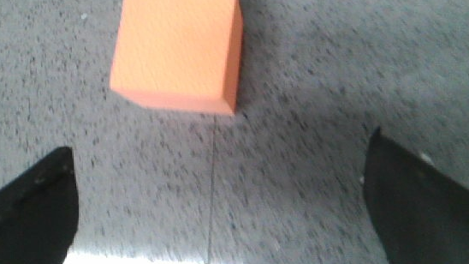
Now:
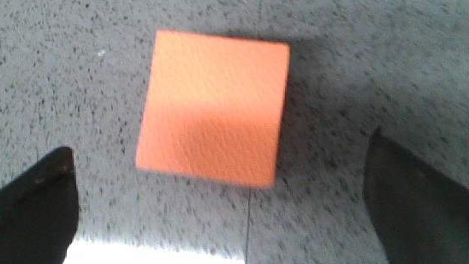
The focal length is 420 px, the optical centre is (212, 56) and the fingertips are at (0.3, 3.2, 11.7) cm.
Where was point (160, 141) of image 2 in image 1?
[130, 66]
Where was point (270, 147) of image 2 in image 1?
[221, 65]
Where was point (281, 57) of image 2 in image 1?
out of view
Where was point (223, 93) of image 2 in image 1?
[181, 25]
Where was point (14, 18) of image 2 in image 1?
out of view
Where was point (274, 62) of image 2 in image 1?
out of view
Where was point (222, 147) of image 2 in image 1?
[181, 67]
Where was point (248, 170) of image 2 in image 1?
[202, 84]
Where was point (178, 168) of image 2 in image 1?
[145, 87]
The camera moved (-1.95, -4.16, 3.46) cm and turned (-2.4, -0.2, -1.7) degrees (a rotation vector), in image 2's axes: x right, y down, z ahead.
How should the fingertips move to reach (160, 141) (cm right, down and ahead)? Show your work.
In image 1: (130, 66)
Lens distortion: small
Corrected for the turn = (130, 66) rotated by (2.4, 0.2, 1.7) degrees = (132, 46)
Disparity in y = 46 − 141 = -95 px
Pixels from centre = 46 − 56 = -10 px
Depth = (focal length × move down − pixels from centre × move ahead) ÷ disparity = (420 × (-4.16) − (-10) × 3.46) ÷ (-95) = (-1747.2 − (-34.6)) ÷ (-95) = -1712.6 ÷ (-95) = 18.0 cm
Right of the camera = (x − centre x) × depth ÷ focal length = (160 − 212) × 18.0 ÷ 420 = -2.2 cm
Down from the camera = (y − centre y) × depth ÷ focal length = (141 − 56) × 18.0 ÷ 420 = 3.6 cm
From the fingertips = (right, down, depth) − fingertips = (-2.2, 3.6, 18.0) − (0.3, 3.2, 11.7) = (-2.5, 0.4, 6.3) cm
Is that point where the fingertips would close? no
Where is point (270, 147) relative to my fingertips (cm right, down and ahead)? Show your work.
In image 1: (221, 65)
Lens distortion: small
Corrected for the turn = (221, 65) rotated by (2.4, 0.2, 1.7) degrees = (222, 48)
Disparity in y = 48 − 147 = -99 px
Pixels from centre = 48 − 56 = -8 px
Depth = (focal length × move down − pixels from centre × move ahead) ÷ disparity = (420 × (-4.16) − (-8) × 3.46) ÷ (-99) = (-1747.2 − (-27.68)) ÷ (-99) = -1719.52 ÷ (-99) = 17.4 cm
Right of the camera = (x − centre x) × depth ÷ focal length = (270 − 212) × 17.4 ÷ 420 = 2.4 cm
Down from the camera = (y − centre y) × depth ÷ focal length = (147 − 56) × 17.4 ÷ 420 = 3.8 cm
From the fingertips = (right, down, depth) − fingertips = (2.4, 3.8, 17.4) − (0.3, 3.2, 11.7) = (2.1, 0.6, 5.7) cm
Is that point where the fingertips would close? no
